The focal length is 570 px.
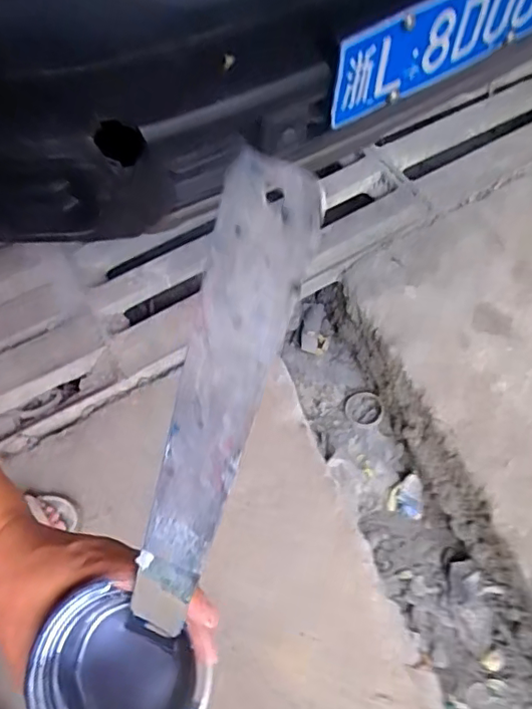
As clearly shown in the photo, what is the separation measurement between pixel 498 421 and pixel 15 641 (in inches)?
37.24

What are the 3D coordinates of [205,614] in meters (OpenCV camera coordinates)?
(-0.032, 0.137, 0.299)

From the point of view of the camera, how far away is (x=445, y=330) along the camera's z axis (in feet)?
3.770

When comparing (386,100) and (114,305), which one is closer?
(386,100)

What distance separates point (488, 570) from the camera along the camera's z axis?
1058mm

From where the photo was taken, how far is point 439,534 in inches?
45.12

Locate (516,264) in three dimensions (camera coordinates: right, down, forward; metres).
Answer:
(0.530, -0.190, 1.197)

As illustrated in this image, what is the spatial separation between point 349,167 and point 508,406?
663 mm

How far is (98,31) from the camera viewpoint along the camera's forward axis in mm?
647

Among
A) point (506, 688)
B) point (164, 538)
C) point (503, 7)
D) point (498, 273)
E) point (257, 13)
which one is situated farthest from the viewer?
point (498, 273)

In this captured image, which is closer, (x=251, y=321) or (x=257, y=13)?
(x=251, y=321)

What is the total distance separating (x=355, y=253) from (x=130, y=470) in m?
0.651

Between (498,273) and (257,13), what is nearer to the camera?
(257,13)

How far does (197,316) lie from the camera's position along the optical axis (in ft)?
3.964

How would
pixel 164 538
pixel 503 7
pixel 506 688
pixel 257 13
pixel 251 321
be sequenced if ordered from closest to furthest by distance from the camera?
pixel 251 321, pixel 164 538, pixel 257 13, pixel 503 7, pixel 506 688

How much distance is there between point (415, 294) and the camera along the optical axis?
1193mm

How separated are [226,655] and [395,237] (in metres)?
0.886

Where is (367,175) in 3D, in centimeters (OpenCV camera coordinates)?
(24.0, -42.1, 133.0)

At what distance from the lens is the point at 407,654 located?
2.898 feet

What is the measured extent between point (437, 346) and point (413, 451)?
0.758ft

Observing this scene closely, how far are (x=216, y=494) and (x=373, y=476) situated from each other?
1024 mm

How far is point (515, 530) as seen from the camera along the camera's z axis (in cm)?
95.9

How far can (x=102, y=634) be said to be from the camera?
1.052ft
